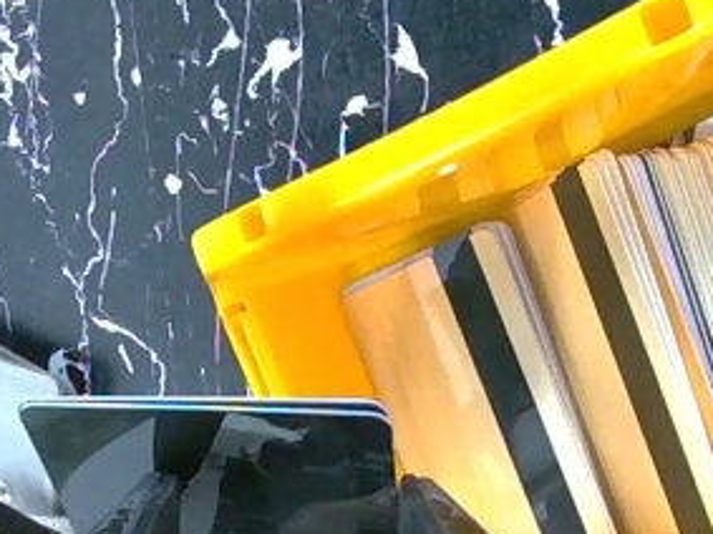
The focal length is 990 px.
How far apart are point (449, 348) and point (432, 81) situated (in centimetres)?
7.1

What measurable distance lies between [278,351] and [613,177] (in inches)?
3.71

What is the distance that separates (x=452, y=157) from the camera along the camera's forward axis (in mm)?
182

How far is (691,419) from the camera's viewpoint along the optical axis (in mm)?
205

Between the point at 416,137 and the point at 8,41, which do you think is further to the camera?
the point at 8,41

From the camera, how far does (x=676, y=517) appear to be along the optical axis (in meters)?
0.22

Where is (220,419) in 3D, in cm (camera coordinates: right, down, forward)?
(-1.9, 2.2, 13.9)

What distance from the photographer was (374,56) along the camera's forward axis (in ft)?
0.90

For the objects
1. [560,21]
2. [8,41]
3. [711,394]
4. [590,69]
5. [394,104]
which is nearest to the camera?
[590,69]

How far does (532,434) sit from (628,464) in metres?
0.03

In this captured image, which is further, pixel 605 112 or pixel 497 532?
pixel 497 532

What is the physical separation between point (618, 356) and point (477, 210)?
0.04 metres

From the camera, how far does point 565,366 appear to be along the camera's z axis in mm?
238

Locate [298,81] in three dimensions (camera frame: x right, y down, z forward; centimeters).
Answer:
(-1.7, -5.2, 28.9)

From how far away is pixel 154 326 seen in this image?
0.33 meters

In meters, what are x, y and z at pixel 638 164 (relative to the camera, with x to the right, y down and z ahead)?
(0.056, -0.020, 0.205)

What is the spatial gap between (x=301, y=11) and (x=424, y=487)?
0.599 feet

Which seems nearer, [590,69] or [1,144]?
[590,69]

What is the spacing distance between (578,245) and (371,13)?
0.305 ft

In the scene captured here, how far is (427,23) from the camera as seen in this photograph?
0.27 m

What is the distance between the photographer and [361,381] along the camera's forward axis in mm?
271

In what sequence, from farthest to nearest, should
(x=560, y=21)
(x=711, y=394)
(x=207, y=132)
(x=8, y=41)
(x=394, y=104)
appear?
1. (x=8, y=41)
2. (x=207, y=132)
3. (x=394, y=104)
4. (x=560, y=21)
5. (x=711, y=394)

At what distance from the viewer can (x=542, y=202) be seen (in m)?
0.23
